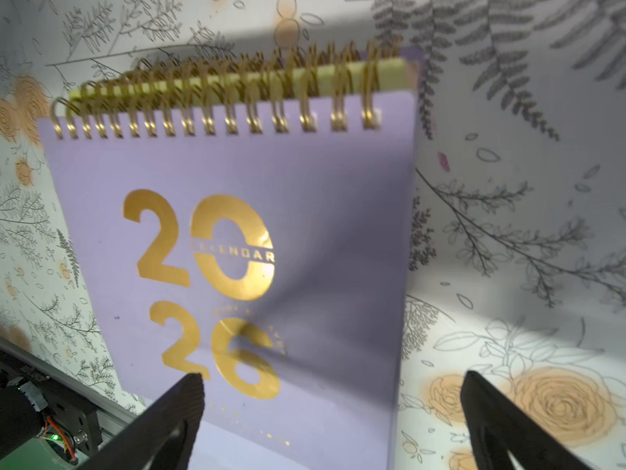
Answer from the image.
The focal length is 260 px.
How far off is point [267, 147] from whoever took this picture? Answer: 0.08 m
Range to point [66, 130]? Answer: 0.11 m
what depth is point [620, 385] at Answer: 0.10 m
